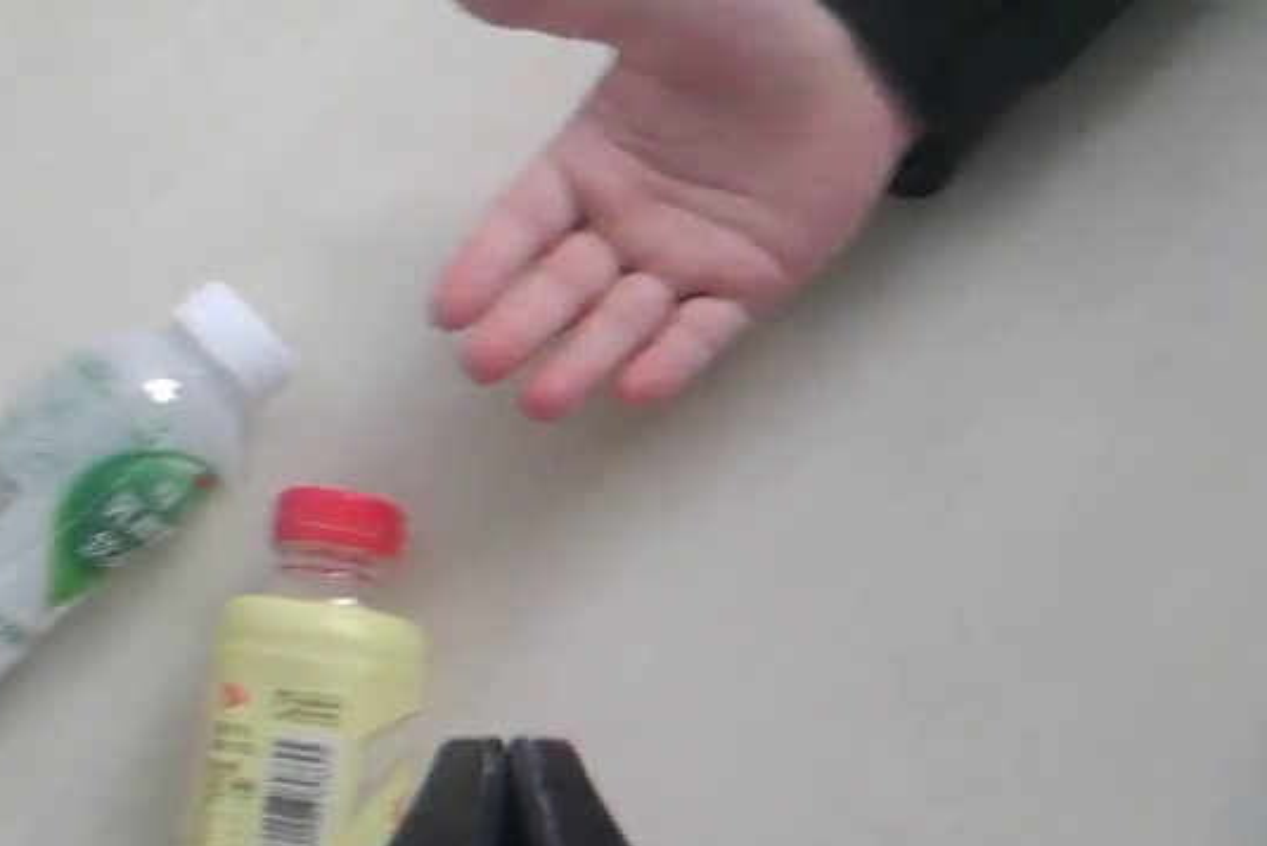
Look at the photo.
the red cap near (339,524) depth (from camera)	13.8 inches
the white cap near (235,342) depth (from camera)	14.3 inches
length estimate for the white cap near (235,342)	1.5 inches
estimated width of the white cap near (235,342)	0.8 inches
